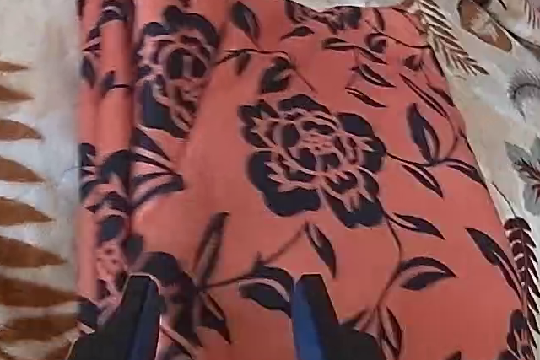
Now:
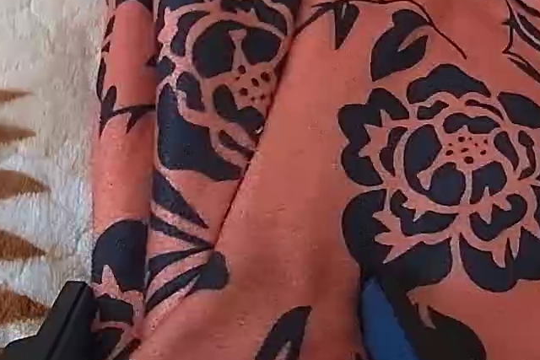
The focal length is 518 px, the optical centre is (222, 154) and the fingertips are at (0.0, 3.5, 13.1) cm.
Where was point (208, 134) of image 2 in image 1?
[169, 110]
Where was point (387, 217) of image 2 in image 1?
[275, 166]
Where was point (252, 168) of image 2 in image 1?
[192, 133]
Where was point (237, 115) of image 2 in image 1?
[183, 103]
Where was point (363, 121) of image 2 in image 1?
[252, 115]
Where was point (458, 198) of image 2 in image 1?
[314, 167]
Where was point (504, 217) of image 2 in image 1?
[345, 182]
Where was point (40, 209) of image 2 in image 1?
[39, 151]
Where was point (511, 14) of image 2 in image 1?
[358, 63]
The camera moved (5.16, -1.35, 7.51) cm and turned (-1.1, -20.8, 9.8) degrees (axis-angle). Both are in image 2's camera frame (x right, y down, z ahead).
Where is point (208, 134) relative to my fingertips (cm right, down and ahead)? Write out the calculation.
Match in image 1: (169, 110)
Lens distortion: small
Corrected for the turn = (169, 110) rotated by (1.1, 20.8, -9.8) degrees = (352, 92)
Parallax in x = 352 - 208 = 144 px
Pixels from centre = 352 - 222 = 130 px
Depth = (focal length · move right - pixels from centre · move ahead) / parallax = (518 · 5.16 - 130 · 7.51) / 144 = (2672.88 - 976.3) / 144 = 1696.58 / 144 = 11.8 cm
Right of the camera = (x - centre x) · depth / focal length = (208 - 222) · 11.8 / 518 = -0.3 cm
Down from the camera = (y - centre y) · depth / focal length = (134 - 154) · 11.8 / 518 = -0.5 cm
From the fingertips = (right, down, depth) - fingertips = (-0.3, -0.5, 11.8) - (0.0, 3.5, 13.1) = (-0.3, -4.0, -1.3) cm
Between the fingers? no
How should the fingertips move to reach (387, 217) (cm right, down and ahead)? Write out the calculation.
Match in image 1: (275, 166)
Lens distortion: too large to triangulate
Depth ≈ 11.9 cm
Right of the camera = (x - centre x) · depth / focal length = (387 - 222) · 11.9 / 518 = 3.8 cm
Down from the camera = (y - centre y) · depth / focal length = (217 - 154) · 11.9 / 518 = 1.4 cm
From the fingertips = (right, down, depth) - fingertips = (3.8, 1.4, 11.9) - (0.0, 3.5, 13.1) = (3.8, -2.1, -1.2) cm
Between the fingers? no
